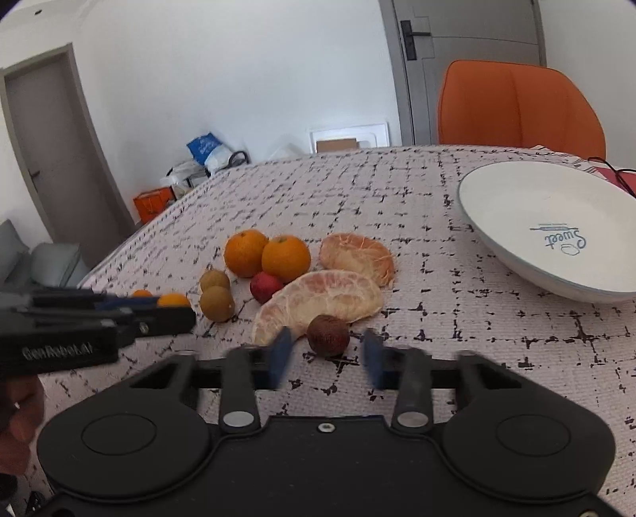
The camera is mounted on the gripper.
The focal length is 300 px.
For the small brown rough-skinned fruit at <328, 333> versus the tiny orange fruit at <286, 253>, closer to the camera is the small brown rough-skinned fruit.
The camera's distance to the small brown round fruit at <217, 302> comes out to 20.1 cm.
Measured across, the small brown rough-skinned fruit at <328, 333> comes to 2.5 cm.
